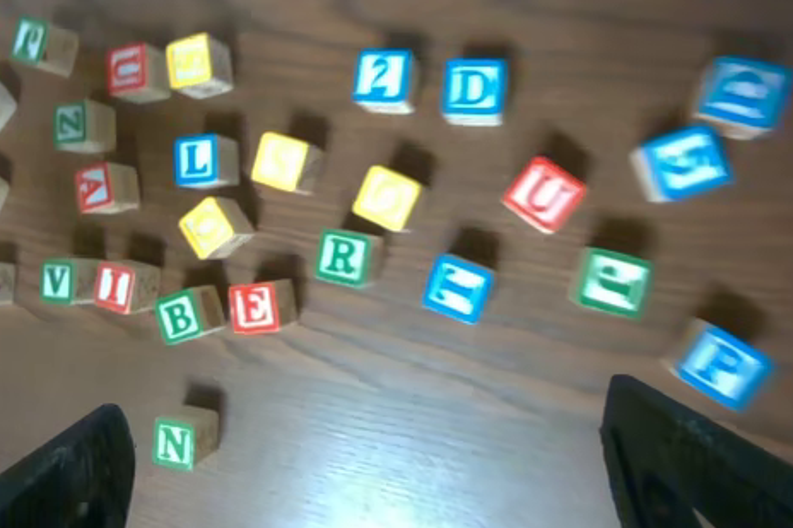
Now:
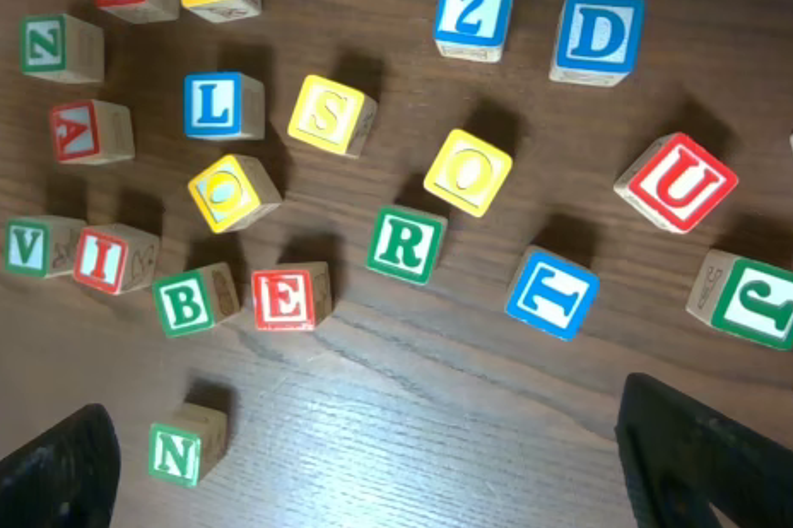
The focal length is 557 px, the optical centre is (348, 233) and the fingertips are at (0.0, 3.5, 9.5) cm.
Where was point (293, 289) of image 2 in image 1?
[261, 299]
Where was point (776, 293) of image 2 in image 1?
[622, 273]
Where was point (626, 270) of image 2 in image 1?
[524, 269]
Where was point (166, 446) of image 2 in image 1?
[167, 437]
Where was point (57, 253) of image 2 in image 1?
[80, 285]
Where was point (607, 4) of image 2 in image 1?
[477, 65]
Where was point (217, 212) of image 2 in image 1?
[202, 242]
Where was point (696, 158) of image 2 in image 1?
[552, 174]
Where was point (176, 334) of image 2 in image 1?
[173, 342]
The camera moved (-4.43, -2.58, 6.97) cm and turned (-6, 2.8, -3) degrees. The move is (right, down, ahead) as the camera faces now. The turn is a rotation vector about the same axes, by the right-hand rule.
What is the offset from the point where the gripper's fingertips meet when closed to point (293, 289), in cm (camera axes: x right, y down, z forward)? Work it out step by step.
Same point in image 1: (261, 299)
Lens distortion: small
Without the rotation = (261, 299) rotated by (6, -2.8, 3) degrees = (232, 235)
Disparity in x = 232 - 293 = -61 px
Pixels from centre = 232 - 348 = -116 px
Depth = (focal length * move right - pixels from centre * move ahead) / disparity = (557 * (-4.43) - (-116) * 6.97) / (-61) = (-2467.51 - (-808.52)) / (-61) = -1658.99 / (-61) = 27.2 cm
Right of the camera = (x - centre x) * depth / focal length = (293 - 348) * 27.2 / 557 = -2.7 cm
Down from the camera = (y - centre y) * depth / focal length = (289 - 233) * 27.2 / 557 = 2.7 cm
Offset = (right, down, depth) - fingertips = (-2.7, 2.7, 27.2) - (0.0, 3.5, 9.5) = (-2.7, -0.8, 17.7) cm
Is that point where the fingertips would close? no
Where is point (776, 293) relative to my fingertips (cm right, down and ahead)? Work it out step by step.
Same point in image 1: (622, 273)
Lens distortion: small
Without the rotation = (622, 273) rotated by (6, -2.8, 3) degrees = (587, 228)
Disparity in x = 587 - 776 = -189 px
Pixels from centre = 587 - 348 = 239 px
Depth = (focal length * move right - pixels from centre * move ahead) / disparity = (557 * (-4.43) - 239 * 6.97) / (-189) = (-2467.51 - 1665.83) / (-189) = -4133.34 / (-189) = 21.9 cm
Right of the camera ~ 17.1 cm
Down from the camera ~ 2.4 cm
Offset = (right, down, depth) - fingertips = (17.1, 2.4, 21.9) - (0.0, 3.5, 9.5) = (17.1, -1.1, 12.4) cm
Is that point where the fingertips would close? no
